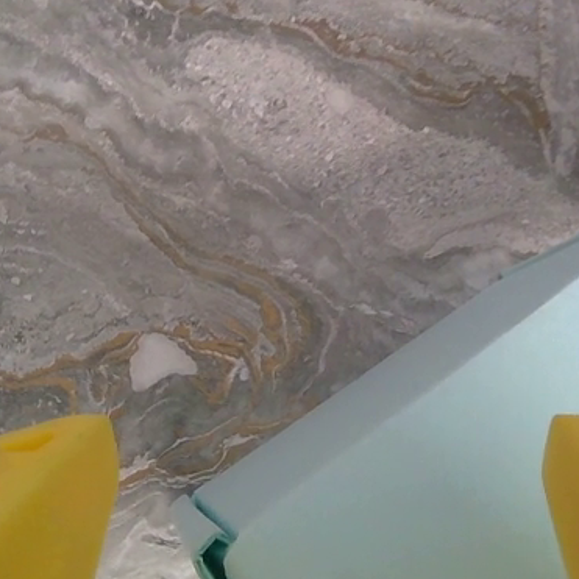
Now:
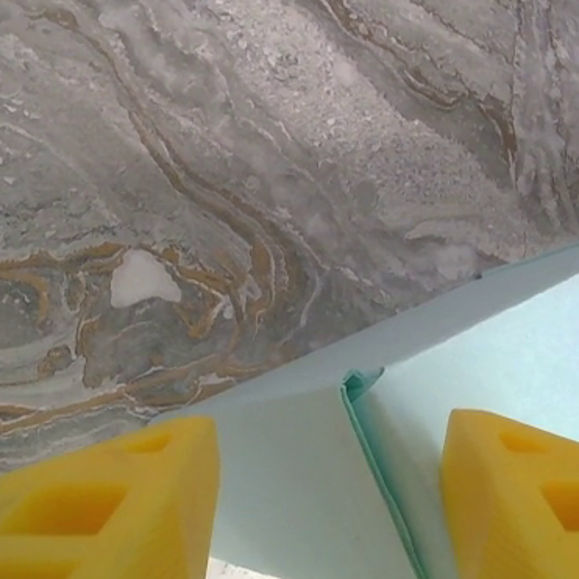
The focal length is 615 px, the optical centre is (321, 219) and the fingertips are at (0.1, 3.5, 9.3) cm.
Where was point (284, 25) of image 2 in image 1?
[268, 70]
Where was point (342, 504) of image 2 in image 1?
out of view
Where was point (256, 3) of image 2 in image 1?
[236, 57]
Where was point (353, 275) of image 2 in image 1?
[370, 309]
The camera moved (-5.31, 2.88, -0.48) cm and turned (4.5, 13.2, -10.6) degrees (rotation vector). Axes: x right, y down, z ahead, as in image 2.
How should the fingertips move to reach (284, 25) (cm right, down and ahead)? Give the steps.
Match in image 1: (268, 70)
Lens distortion: small
With the camera's turn undone = (268, 70) rotated by (-4.5, -13.2, 10.6) degrees = (148, 94)
Shift in x = 148 − 284 = -136 px
Pixels from centre = 148 − 321 = -173 px
Depth = (focal length × move right − pixels from centre × move ahead) / shift = (615 × (-5.31) − (-173) × (-0.48)) / (-136) = (-3265.65 − 83.04) / (-136) = -3348.69 / (-136) = 24.6 cm
Right of the camera = (x − centre x) × depth / focal length = (284 − 321) × 24.6 / 615 = -1.5 cm
Down from the camera = (y − centre y) × depth / focal length = (25 − 219) × 24.6 / 615 = -7.8 cm
Offset = (right, down, depth) − fingertips = (-1.5, -7.8, 24.6) − (0.1, 3.5, 9.3) = (-1.6, -11.3, 15.3) cm
If I closed now, would that point be between the fingertips? no
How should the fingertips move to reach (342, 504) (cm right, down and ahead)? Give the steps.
Match in image 1: out of view, so can't triangulate
Depth ≈ 10.3 cm
Right of the camera = (x − centre x) × depth / focal length = (342 − 321) × 10.3 / 615 = 0.4 cm
Down from the camera = (y − centre y) × depth / focal length = (504 − 219) × 10.3 / 615 = 4.8 cm
Offset = (right, down, depth) − fingertips = (0.4, 4.8, 10.3) − (0.1, 3.5, 9.3) = (0.3, 1.3, 1.0) cm
If I closed now, would that point be between the fingertips? maybe
